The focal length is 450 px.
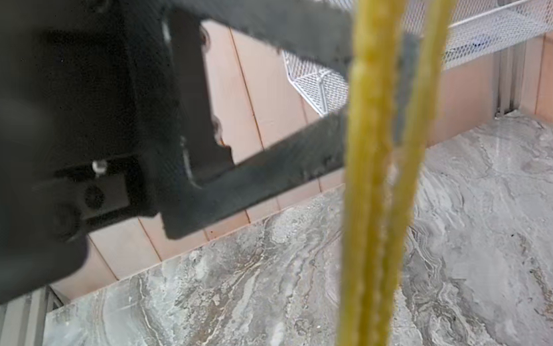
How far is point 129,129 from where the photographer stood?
0.118 metres

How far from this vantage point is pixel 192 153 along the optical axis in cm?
11.3

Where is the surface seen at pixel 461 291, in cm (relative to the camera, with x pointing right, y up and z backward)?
(18.4, -11.2, -41.3)

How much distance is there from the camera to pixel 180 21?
10.9cm

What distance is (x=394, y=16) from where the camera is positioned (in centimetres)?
5.5

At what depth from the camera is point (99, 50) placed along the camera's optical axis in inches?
4.40

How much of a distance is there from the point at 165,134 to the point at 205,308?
16.28 inches

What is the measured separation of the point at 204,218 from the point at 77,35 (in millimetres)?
45

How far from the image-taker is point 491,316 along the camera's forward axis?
381 mm

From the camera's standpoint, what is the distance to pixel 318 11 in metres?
0.081

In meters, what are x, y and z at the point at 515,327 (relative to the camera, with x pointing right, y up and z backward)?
(0.216, -0.131, -0.363)

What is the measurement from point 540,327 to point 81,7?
1.334ft

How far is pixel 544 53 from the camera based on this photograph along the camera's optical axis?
2.055ft

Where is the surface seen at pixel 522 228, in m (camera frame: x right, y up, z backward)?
(0.275, -0.058, -0.459)

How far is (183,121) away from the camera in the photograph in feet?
0.366

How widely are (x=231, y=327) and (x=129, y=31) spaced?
0.392 m
